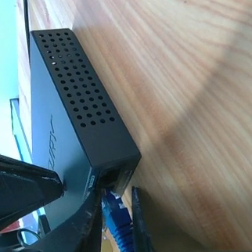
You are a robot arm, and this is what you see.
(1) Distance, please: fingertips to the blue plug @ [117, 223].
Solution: about 15 millimetres
